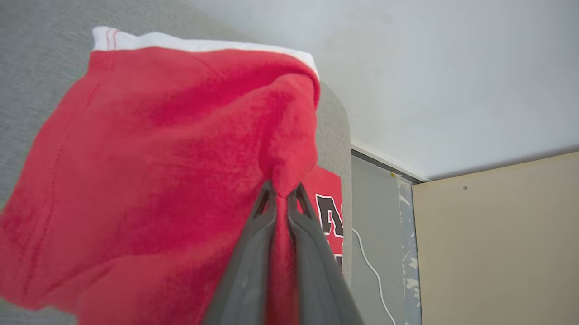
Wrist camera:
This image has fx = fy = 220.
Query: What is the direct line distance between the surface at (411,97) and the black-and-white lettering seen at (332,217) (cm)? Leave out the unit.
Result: 43.2
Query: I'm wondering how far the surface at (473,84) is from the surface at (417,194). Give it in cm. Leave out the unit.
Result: 59.3
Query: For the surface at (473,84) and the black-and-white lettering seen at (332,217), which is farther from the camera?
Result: surface at (473,84)
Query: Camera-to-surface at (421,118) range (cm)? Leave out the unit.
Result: 57.4
